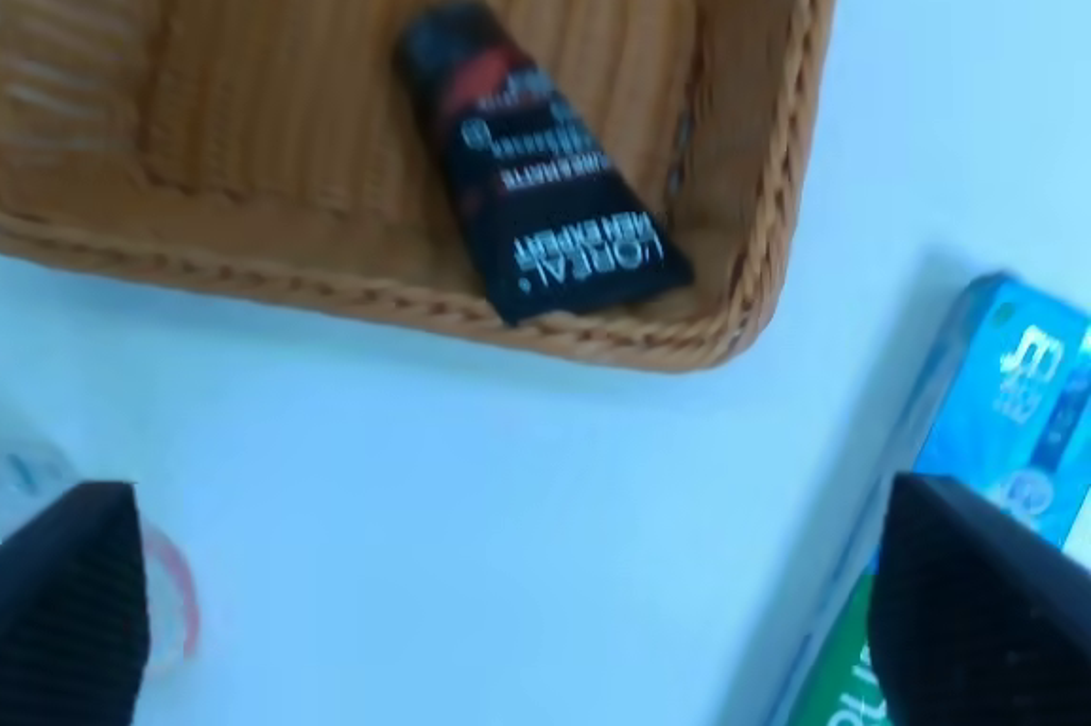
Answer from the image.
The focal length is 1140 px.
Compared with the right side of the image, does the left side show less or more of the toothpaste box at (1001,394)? less
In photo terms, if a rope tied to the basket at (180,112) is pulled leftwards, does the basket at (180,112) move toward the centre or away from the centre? away from the centre
